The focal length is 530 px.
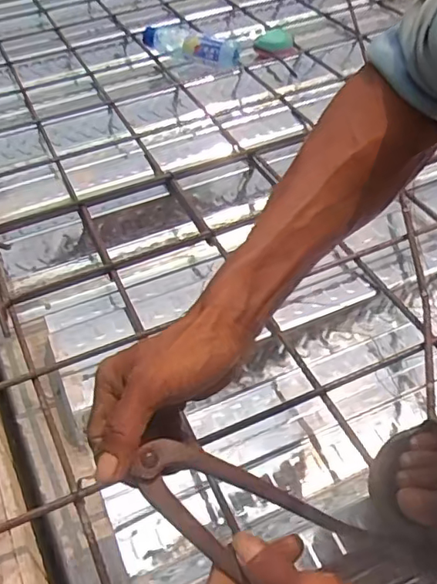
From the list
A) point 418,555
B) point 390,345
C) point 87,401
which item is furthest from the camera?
point 390,345

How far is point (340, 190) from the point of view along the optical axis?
1.182ft

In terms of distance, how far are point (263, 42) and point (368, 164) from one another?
949 mm

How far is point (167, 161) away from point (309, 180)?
0.606m

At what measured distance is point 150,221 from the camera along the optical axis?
86.8 centimetres

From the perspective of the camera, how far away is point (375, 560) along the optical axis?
1.550 ft

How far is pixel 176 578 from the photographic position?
1.576ft

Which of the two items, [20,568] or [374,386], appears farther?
[374,386]

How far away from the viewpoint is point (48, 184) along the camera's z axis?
90.9cm

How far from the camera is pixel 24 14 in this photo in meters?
1.507

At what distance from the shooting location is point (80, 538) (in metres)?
0.530

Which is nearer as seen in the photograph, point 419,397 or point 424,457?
point 424,457

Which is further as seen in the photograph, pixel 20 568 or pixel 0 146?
pixel 0 146

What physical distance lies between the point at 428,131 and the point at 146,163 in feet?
2.019

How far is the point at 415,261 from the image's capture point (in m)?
0.718

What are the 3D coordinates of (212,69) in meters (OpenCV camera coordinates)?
(-0.014, -0.478, 1.150)

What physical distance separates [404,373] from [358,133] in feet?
1.244

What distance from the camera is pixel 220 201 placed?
0.919 meters

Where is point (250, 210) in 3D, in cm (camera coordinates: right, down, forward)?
(5.5, -14.0, 92.2)

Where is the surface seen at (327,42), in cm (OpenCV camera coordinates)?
(24.9, -57.0, 124.2)

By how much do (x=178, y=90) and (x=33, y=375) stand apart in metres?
0.748

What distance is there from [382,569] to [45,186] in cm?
74.6

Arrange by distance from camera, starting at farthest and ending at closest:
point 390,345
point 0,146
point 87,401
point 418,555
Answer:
point 0,146
point 390,345
point 87,401
point 418,555
